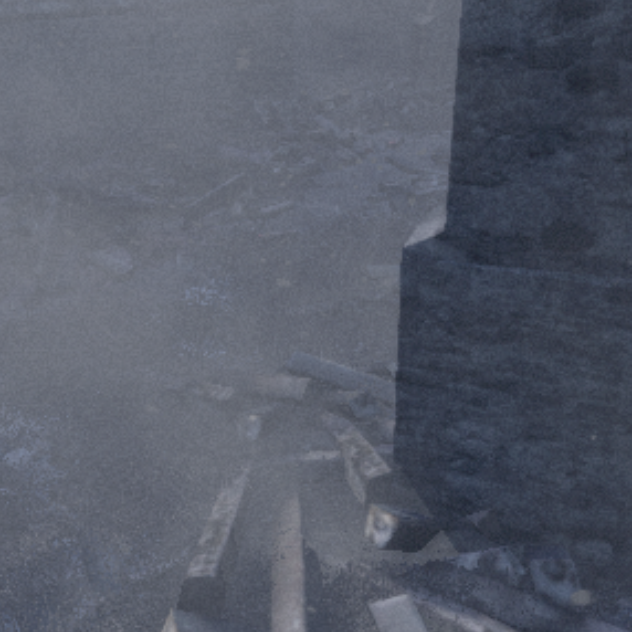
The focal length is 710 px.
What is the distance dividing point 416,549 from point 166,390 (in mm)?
2310

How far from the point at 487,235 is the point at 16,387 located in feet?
15.0

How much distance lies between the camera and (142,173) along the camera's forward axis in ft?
38.3

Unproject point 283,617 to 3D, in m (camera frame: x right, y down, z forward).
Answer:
(-0.21, 1.51, 3.94)

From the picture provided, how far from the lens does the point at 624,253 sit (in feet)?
12.4

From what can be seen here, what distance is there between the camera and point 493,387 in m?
4.26

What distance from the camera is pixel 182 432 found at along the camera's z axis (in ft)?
19.1

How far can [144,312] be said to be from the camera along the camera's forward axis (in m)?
7.57

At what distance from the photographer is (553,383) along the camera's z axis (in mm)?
4139

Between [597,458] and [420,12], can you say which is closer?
[597,458]

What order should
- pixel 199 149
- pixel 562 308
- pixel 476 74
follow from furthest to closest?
pixel 199 149
pixel 562 308
pixel 476 74

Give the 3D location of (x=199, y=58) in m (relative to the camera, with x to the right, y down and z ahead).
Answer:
(-2.89, -6.46, 16.74)

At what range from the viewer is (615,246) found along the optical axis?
3.77m

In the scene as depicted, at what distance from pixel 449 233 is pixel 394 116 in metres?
13.1

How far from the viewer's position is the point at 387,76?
2106 centimetres

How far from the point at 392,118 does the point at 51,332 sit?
37.7ft

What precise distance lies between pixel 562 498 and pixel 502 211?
1689mm

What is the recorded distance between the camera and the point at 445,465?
180 inches

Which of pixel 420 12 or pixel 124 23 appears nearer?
pixel 124 23

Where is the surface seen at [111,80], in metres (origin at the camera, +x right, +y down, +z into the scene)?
(-4.83, -5.60, 15.62)

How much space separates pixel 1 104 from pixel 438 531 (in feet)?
44.7

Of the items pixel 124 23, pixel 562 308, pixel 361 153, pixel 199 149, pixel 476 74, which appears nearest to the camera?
pixel 476 74
